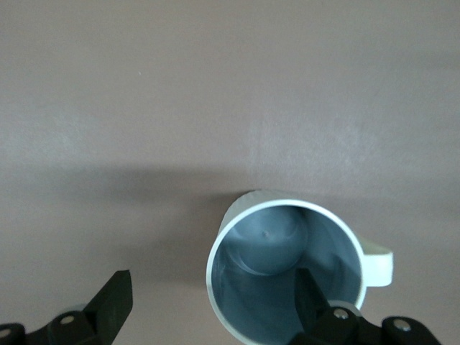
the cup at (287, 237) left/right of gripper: right
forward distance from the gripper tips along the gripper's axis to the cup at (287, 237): 6.5 cm
